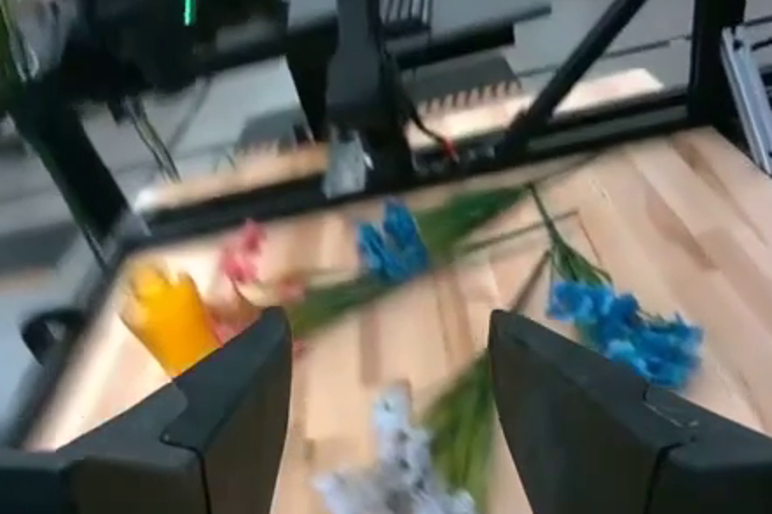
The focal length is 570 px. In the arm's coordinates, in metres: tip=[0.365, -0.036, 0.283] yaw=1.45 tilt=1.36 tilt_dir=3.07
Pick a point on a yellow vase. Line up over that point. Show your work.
Yellow vase: at (166, 317)
Spot straight below the gripper: below the image
Error right in the image ≈ -0.229 m
Error up in the image ≈ 0.310 m
Image right, in the arm's axes = (cos(yaw), sin(yaw)) = (cos(1.45), sin(1.45)) = (0.121, 0.993)
Image up, in the arm's axes = (-sin(yaw), cos(yaw)) = (-0.993, 0.121)
Move = error right × image right + error up × image up = -0.229 × (0.121, 0.993) + 0.310 × (-0.993, 0.121) = (-0.336, -0.190) m
New position = tip + move = (0.365, -0.036) + (-0.336, -0.190) = (0.029, -0.226) m
Distance to move = √((-0.336)² + (-0.190)²) = 0.386 m
Lined up before moving (within 0.02 m)? 0.386 ≥ 0.02, so no
